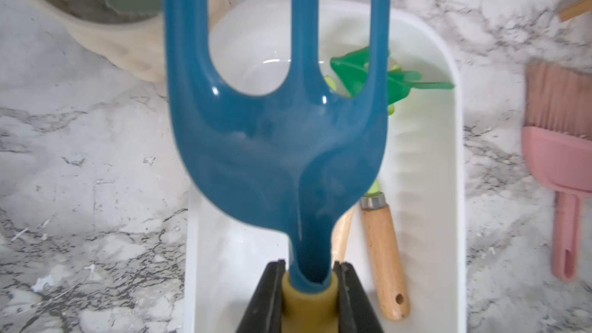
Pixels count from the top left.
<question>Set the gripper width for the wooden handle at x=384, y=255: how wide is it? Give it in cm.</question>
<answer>Approximately 2.2 cm.</answer>
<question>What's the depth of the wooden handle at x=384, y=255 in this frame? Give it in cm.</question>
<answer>It's about 19.1 cm away.</answer>
